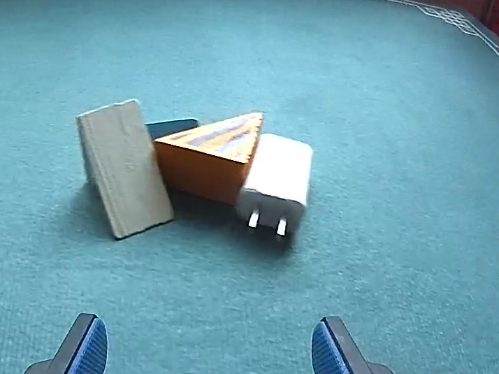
More than 9.4 cm wide: is that true of the orange block?
No.
